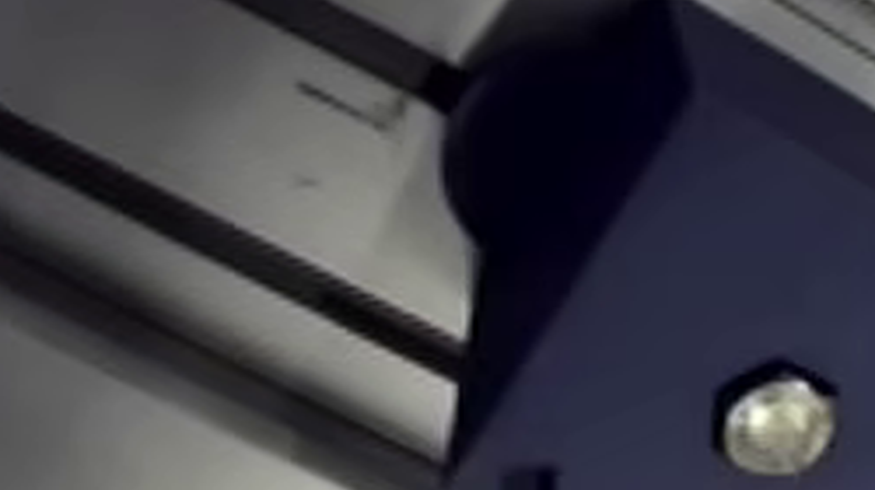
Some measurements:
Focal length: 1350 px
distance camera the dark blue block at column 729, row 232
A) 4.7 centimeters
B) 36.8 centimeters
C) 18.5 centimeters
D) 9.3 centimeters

C

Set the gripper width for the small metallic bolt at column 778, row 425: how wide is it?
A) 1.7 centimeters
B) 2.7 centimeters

A

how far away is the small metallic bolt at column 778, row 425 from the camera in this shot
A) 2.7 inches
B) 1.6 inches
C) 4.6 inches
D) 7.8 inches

D

